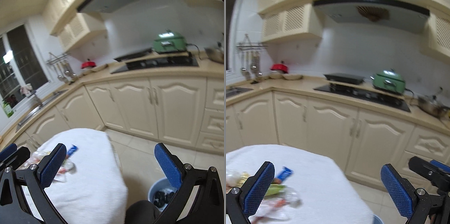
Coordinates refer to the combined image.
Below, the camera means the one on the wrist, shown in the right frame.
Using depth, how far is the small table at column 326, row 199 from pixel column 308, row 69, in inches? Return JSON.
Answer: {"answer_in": 63.8}
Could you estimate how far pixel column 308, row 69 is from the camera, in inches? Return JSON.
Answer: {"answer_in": 64.9}
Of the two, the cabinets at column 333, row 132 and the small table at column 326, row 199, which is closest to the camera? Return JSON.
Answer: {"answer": "small table"}
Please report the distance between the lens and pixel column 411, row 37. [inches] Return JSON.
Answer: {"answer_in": 43.4}
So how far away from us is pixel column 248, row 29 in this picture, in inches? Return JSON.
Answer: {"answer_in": 43.9}
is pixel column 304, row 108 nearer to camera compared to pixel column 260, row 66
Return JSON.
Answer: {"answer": true}
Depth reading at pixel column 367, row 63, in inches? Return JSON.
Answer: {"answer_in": 54.6}
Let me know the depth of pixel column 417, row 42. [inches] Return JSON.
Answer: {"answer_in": 43.4}
